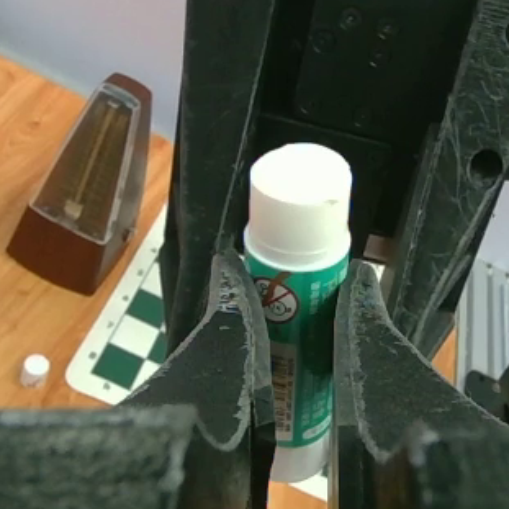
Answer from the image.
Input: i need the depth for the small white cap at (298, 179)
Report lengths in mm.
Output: About 119mm
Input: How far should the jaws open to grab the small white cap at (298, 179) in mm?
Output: About 17mm
